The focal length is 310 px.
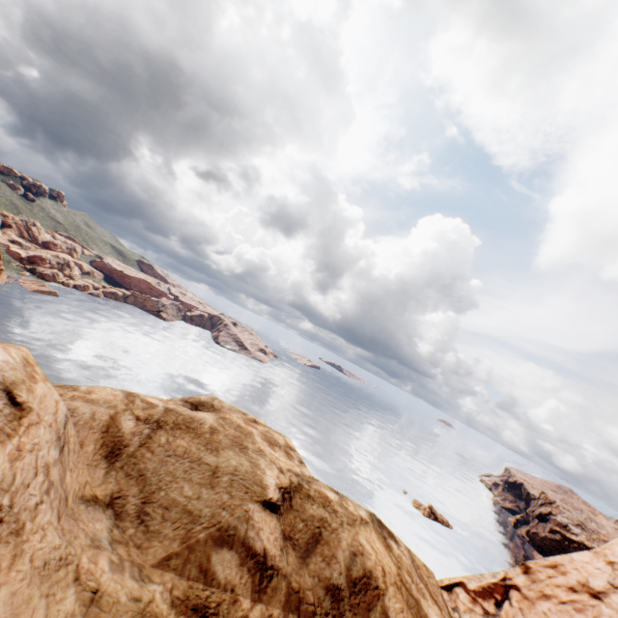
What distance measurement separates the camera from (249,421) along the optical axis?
5.66 metres

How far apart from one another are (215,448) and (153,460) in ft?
2.68

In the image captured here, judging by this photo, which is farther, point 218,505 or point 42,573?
point 218,505

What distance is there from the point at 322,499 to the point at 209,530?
1584mm

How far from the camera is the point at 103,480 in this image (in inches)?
136

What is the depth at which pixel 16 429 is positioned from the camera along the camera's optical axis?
240 cm

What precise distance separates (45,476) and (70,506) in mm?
480

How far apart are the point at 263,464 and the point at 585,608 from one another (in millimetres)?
64125

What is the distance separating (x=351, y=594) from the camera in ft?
10.3

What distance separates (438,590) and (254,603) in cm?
253

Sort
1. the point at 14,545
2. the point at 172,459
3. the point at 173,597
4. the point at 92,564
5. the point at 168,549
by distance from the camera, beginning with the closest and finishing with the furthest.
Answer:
the point at 14,545 < the point at 92,564 < the point at 173,597 < the point at 168,549 < the point at 172,459

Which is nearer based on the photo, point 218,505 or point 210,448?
point 218,505

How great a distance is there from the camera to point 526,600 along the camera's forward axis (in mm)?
46562

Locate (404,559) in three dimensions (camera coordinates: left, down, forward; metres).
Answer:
(-1.19, 3.12, 3.85)

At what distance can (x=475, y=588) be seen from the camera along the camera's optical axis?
48.7 meters

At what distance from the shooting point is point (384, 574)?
11.3 ft

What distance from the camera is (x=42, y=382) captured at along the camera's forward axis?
9.95ft

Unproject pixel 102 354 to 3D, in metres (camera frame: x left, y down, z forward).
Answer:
(51.50, 11.46, 77.19)

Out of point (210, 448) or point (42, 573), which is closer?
point (42, 573)

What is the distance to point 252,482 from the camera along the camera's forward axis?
153 inches

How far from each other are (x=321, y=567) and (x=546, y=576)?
68.4 meters

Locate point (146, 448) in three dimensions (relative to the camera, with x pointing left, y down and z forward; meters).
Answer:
(2.12, 1.82, 4.02)

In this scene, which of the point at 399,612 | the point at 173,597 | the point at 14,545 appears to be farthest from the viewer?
the point at 399,612
